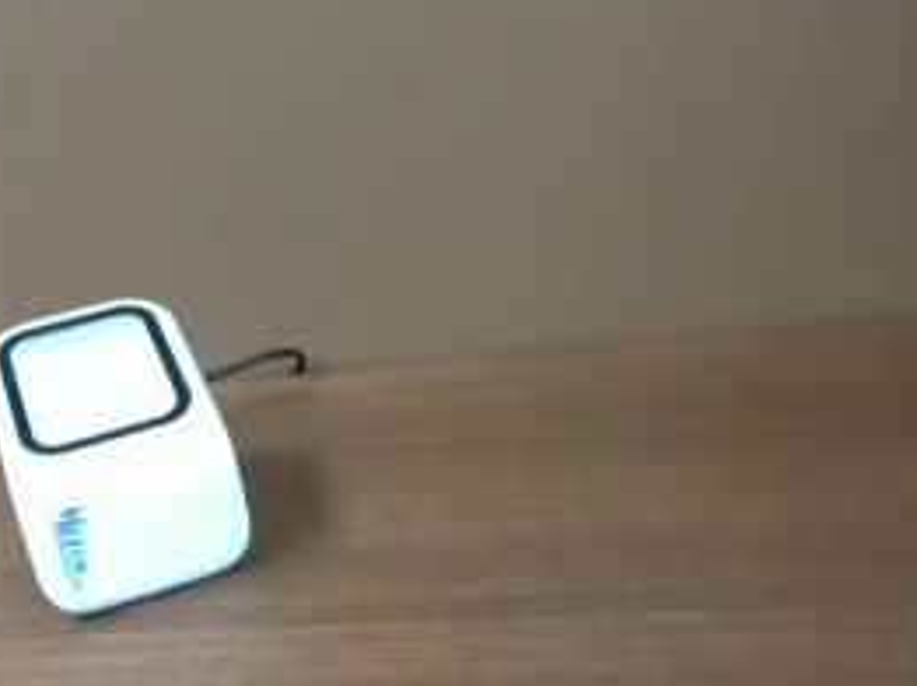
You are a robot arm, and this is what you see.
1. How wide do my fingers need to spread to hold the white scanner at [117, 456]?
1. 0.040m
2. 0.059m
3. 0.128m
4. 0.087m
4
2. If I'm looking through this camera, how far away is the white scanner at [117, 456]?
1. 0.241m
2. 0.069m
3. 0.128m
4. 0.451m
4
